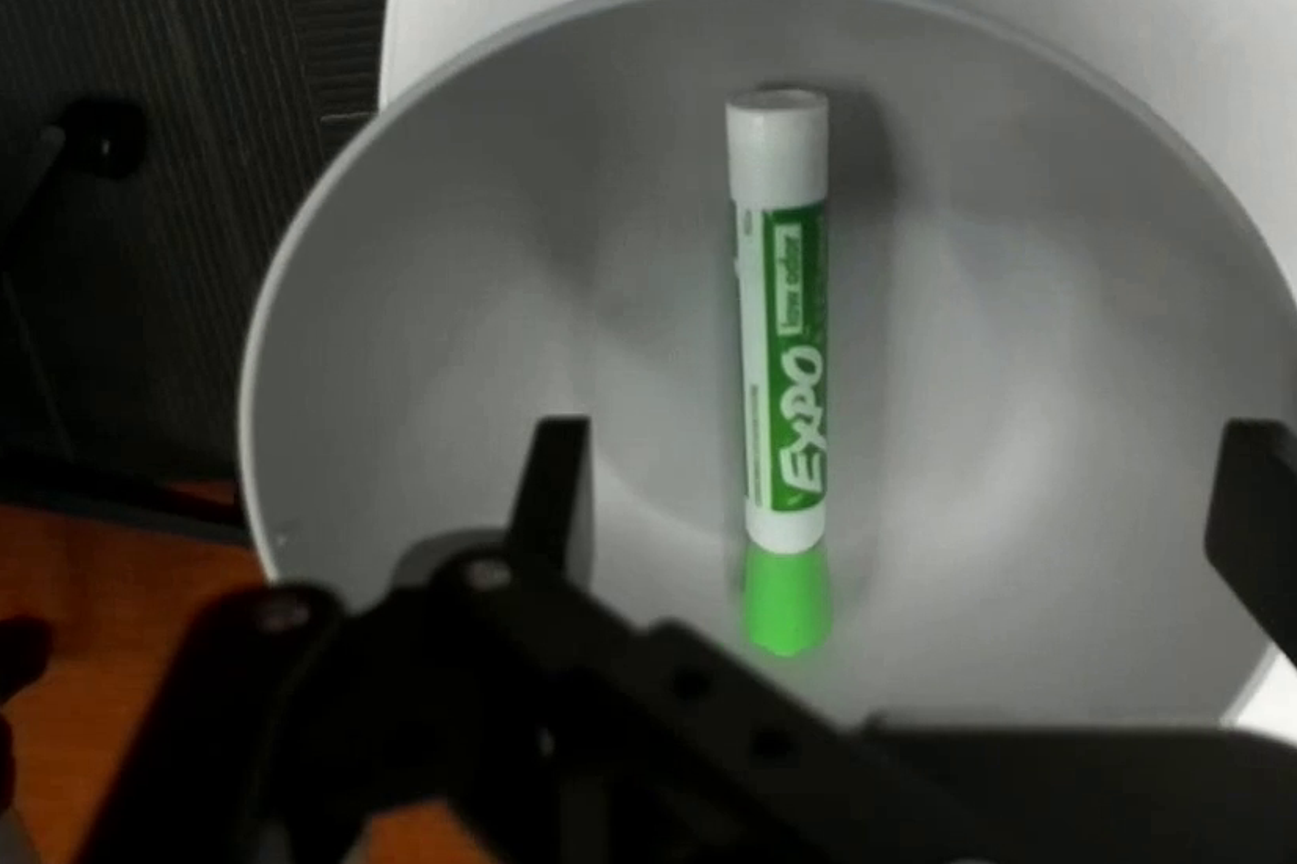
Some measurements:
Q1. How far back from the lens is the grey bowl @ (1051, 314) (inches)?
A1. About 9 in from the camera.

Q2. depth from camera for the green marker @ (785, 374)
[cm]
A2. The camera is 22 cm from the green marker @ (785, 374).

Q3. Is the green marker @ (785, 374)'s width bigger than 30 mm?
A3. No.

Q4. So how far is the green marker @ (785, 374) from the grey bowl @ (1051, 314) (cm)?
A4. Somewhere around 6 cm.

